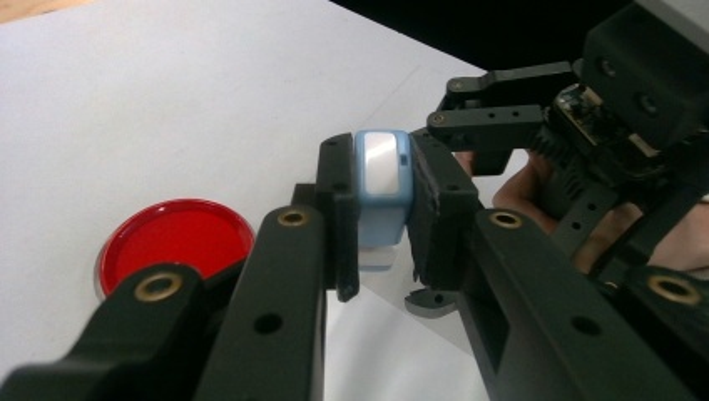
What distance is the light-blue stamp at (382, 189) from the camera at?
approx. 10.4 centimetres
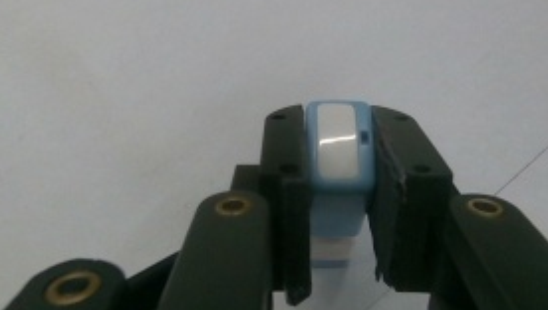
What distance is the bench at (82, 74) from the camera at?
approx. 19.3 centimetres
